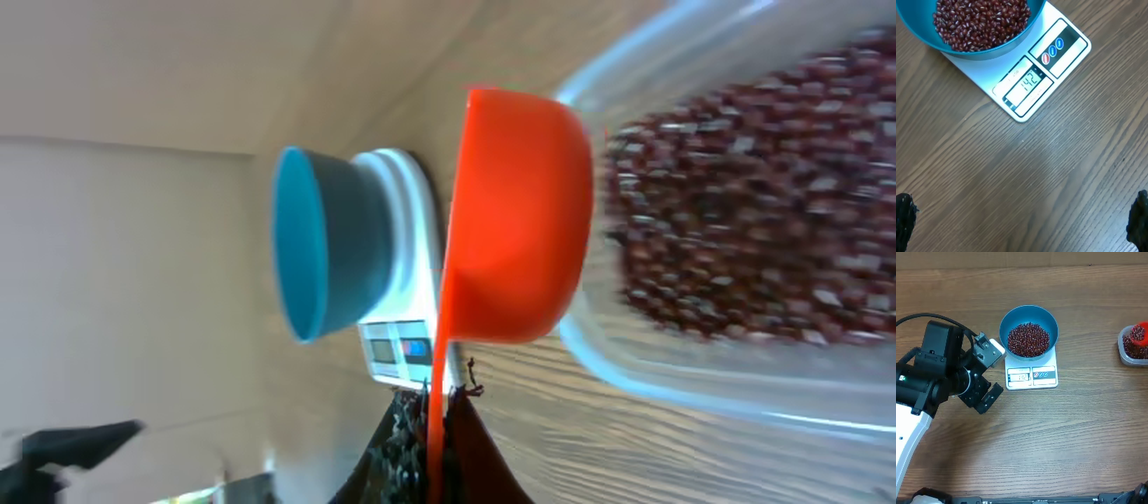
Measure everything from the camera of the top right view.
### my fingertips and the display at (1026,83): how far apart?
Approx. 9.3 inches.

